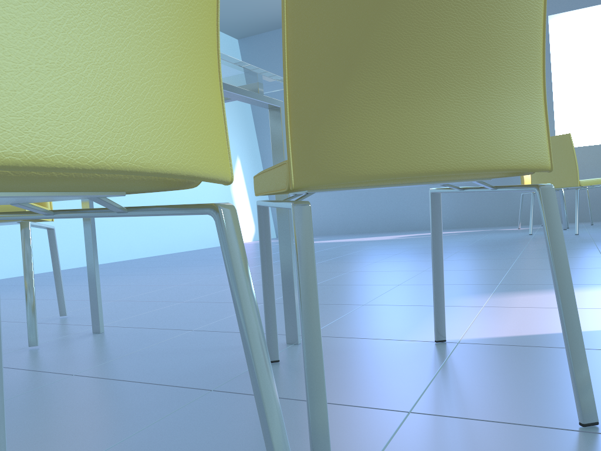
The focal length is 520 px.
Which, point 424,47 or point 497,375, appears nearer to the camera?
point 424,47

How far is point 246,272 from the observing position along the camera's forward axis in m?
0.45

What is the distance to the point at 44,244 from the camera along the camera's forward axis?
12.3ft

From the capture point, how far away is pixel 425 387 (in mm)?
852

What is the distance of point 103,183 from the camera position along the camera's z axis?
14.4 inches

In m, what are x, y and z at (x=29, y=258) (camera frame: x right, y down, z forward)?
(-0.71, 0.09, 1.36)

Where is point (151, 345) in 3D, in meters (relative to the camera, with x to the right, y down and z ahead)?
(-0.37, 0.30, 1.28)

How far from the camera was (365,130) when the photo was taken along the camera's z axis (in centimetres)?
64

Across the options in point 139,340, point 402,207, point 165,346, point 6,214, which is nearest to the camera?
point 6,214

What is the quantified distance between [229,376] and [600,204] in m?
4.85

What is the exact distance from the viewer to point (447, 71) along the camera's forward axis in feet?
2.15

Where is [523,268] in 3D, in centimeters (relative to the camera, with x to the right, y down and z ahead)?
(92, 18, 215)

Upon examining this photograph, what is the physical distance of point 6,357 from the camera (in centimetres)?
127

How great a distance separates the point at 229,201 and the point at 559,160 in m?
3.29

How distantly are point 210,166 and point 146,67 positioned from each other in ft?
0.30

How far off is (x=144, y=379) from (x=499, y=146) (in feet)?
2.52

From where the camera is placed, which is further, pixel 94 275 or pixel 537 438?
pixel 94 275

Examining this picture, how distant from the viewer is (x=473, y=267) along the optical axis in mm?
2286

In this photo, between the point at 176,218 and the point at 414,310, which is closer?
the point at 414,310

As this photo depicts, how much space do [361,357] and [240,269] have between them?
0.67 m

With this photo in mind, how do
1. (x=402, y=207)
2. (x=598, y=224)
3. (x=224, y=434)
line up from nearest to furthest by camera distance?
(x=224, y=434), (x=598, y=224), (x=402, y=207)

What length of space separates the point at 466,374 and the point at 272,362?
1.23ft

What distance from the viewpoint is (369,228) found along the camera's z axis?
5.87 m
